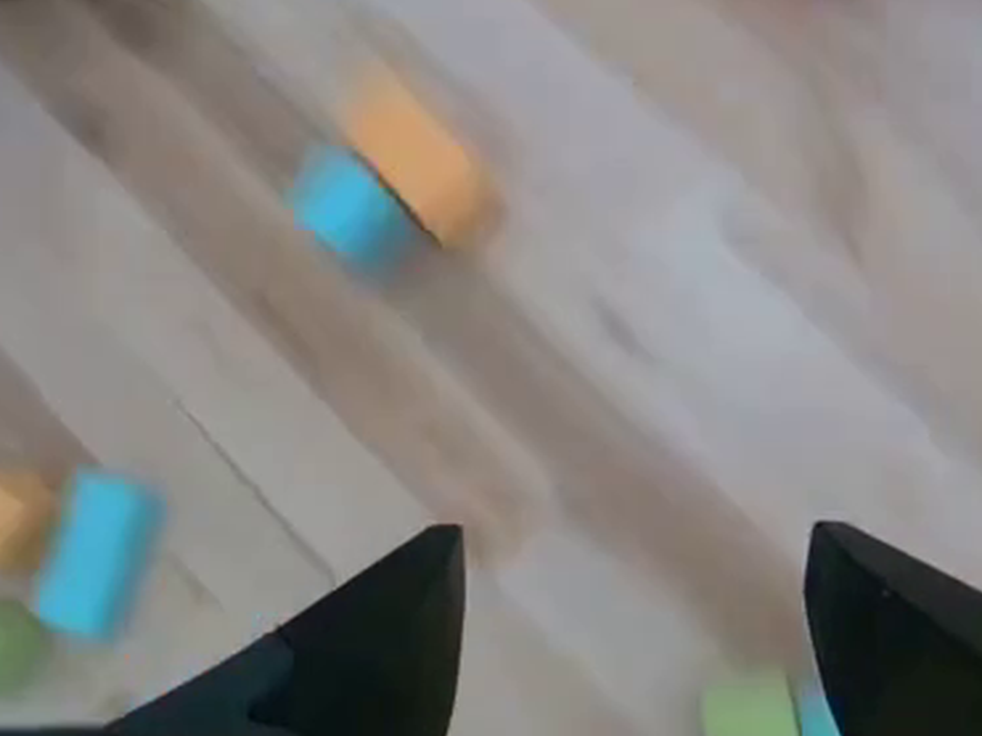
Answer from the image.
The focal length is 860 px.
Counting pixel columns from the left edge, does the light blue block at (115, 512) sit in a higher-numbered column than the orange block at (403, 141)?
[1] yes
[2] no
-> 2
From the camera's view, the light blue block at (115, 512) is on which side of the orange block at (403, 141): right or left?
[1] left
[2] right
-> 1
